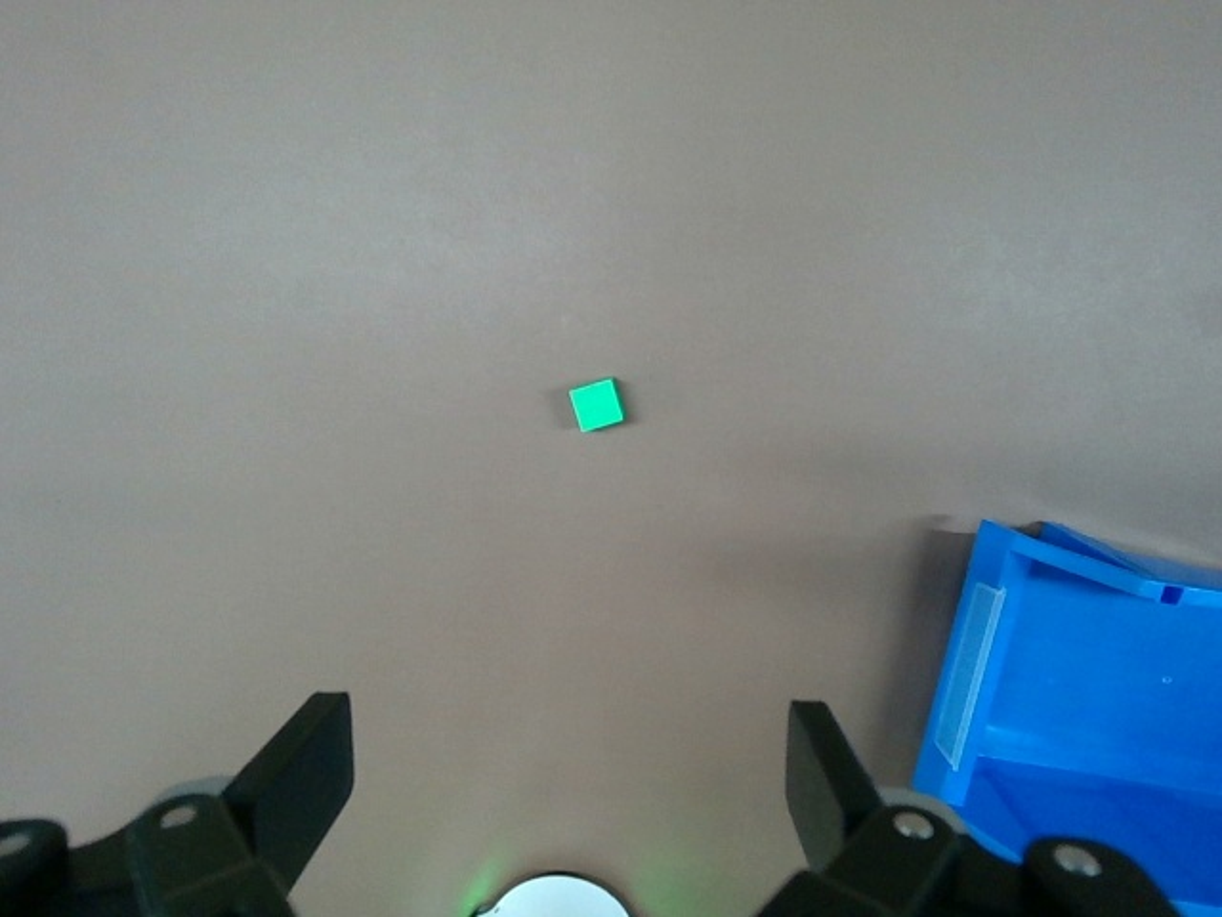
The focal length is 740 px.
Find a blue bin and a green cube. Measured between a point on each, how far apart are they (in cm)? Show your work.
Blue bin: pixel (1075, 721), depth ≈ 63.9 cm
Green cube: pixel (596, 402), depth ≈ 58.9 cm
Offset in the image plane ≈ 49.7 cm
Depth offset = 63.9 - 58.9 = 5.0 cm
Distance = sqrt(offset in the image plane^2 + depth offset^2) = sqrt(49.7^2 + 5.0^2) = 50.0 cm
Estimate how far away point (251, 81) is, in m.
0.588
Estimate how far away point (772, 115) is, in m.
0.573
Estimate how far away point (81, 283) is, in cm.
62.4
